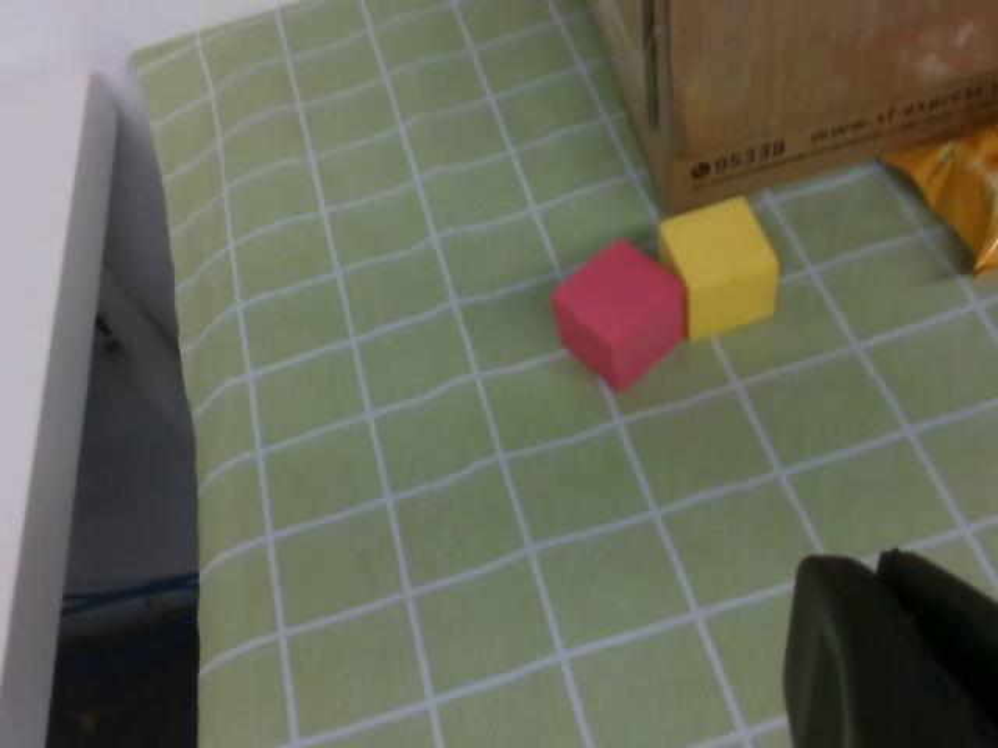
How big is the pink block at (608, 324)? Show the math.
True size ~ 5.1 cm
Opposite edges: (578, 355), (664, 269)
Size in the image = sqrt((664 - 578)**2 + (355 - 269)**2) = 122 px
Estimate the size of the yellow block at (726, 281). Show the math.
True size ~ 5.1 cm
Opposite edges: (702, 210), (741, 325)
Size in the image = sqrt((741 - 702)**2 + (325 - 210)**2) = 121 px
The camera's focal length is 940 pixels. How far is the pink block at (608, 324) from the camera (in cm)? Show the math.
Depth = focal length * true size / size in the image = 940 * 5.1 / 122 = 39.3 cm
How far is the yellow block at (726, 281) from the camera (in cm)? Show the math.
Depth = focal length * true size / size in the image = 940 * 5.1 / 121 = 39.6 cm
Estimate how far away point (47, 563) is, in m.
0.42
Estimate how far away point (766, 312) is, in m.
0.40
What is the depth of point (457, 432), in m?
0.40
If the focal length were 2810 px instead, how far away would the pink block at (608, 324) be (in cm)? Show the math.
Depth = focal length * true size / size in the image = 2810 * 5.1 / 122 = 117.5 cm
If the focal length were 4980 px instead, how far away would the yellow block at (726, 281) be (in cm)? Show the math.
Depth = focal length * true size / size in the image = 4980 * 5.1 / 121 = 209.9 cm
